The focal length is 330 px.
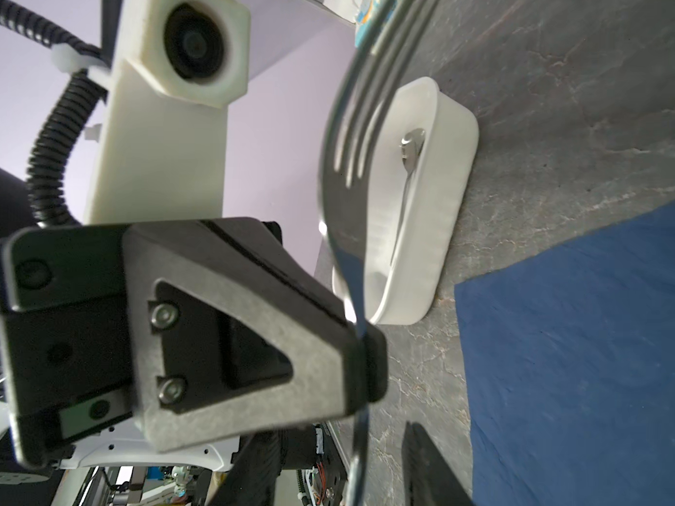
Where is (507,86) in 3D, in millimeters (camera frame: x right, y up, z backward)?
(157, 144, -302)

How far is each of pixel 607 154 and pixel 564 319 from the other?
103mm

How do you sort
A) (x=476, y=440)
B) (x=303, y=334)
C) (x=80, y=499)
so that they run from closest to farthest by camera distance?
(x=303, y=334)
(x=476, y=440)
(x=80, y=499)

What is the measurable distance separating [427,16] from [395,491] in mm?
396

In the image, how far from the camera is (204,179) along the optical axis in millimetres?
132

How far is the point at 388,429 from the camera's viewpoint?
377mm

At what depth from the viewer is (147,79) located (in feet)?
0.329

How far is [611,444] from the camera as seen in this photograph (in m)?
0.177

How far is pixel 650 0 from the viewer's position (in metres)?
0.202

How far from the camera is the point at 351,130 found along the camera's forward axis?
0.065m

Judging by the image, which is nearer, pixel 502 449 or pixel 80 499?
pixel 502 449

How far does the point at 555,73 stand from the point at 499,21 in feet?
0.373

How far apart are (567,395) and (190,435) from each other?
0.217 metres

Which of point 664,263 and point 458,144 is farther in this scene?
point 458,144

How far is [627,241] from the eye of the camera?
0.618 ft

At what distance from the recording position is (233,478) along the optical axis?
7.5 centimetres

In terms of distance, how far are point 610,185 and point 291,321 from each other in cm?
23.1

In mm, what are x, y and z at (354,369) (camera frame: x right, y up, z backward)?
(3, -22, -67)

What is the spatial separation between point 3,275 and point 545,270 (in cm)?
27.7

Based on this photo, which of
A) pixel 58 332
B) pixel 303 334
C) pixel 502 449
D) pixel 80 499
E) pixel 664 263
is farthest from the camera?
pixel 80 499

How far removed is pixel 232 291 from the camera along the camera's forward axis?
0.081 meters

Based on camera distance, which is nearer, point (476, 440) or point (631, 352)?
point (631, 352)

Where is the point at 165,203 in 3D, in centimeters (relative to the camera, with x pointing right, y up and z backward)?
(-6.5, 1.7, -12.4)
